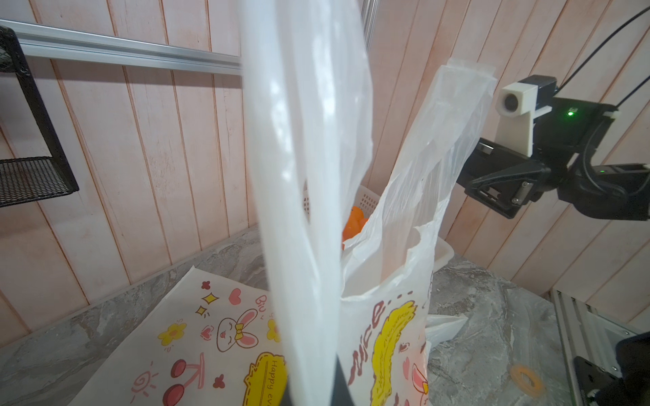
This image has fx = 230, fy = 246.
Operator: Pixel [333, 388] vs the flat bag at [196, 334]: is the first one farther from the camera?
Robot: no
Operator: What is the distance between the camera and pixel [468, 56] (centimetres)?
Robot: 58.8 centimetres.
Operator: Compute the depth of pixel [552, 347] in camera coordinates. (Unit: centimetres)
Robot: About 47.1 centimetres.
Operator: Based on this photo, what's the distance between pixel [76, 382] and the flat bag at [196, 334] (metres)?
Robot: Straight line: 0.147 metres.
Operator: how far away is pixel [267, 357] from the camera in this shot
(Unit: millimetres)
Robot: 365 millimetres, roughly.
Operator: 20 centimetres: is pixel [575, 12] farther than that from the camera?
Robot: yes
